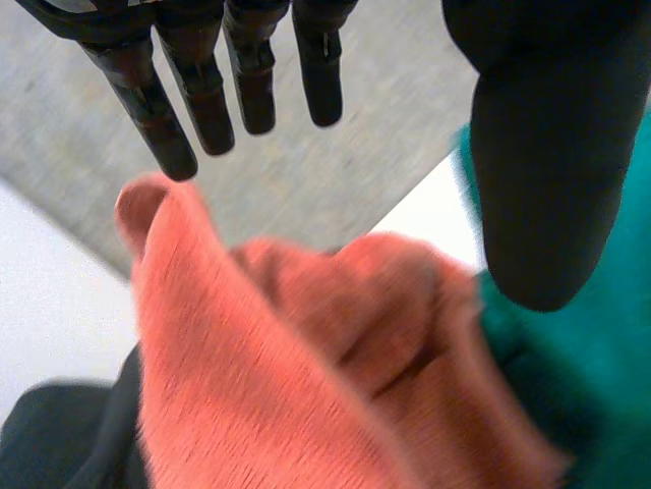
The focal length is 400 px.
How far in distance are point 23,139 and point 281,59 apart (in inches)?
14.26

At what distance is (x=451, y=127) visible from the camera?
1.999 ft

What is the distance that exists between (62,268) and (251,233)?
249 millimetres

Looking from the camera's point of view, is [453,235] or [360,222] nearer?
[453,235]

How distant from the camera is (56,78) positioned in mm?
518

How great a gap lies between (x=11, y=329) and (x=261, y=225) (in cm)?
32.4

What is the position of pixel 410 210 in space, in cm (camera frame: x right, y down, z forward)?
(11.8, -5.3, 56.2)

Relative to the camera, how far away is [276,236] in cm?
61.2

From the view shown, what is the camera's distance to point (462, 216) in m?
0.433

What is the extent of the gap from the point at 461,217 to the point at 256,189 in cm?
30.0

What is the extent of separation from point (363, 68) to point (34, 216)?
49.5cm

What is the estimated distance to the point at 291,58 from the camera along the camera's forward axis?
0.551 meters

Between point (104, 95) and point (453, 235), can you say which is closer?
point (453, 235)

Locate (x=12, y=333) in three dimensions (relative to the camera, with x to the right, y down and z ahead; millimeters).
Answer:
(-307, 84, 387)

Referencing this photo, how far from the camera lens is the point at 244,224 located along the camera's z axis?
1.974 ft

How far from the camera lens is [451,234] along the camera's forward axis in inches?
16.60

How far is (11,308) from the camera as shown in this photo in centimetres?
39.9

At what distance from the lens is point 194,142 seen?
1.847 ft

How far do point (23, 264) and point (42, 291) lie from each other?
42mm

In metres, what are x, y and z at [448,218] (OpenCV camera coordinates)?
(0.139, -0.034, 0.456)
